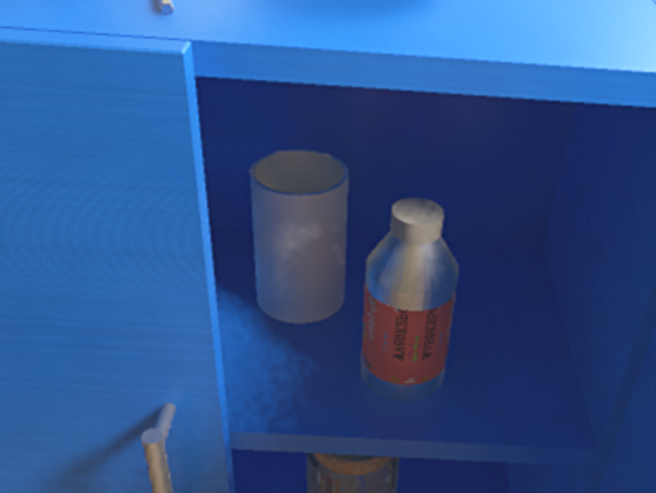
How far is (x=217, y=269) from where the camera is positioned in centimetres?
60.0

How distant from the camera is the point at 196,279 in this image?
37.9cm

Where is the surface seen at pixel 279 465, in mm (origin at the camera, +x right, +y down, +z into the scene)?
(-47, 214, 737)

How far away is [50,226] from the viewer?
368 mm

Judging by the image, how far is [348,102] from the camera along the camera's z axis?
0.580 metres

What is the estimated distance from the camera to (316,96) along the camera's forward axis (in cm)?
57.9

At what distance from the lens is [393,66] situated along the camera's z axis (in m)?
0.325

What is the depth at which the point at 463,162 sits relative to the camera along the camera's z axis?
1.963 ft

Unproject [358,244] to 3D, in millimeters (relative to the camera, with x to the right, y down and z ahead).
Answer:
(25, -1, 632)

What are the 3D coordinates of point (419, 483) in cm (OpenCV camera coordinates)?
(8.9, 23.0, 71.7)

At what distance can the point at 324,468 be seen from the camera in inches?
22.79

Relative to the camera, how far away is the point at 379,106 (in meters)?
0.579
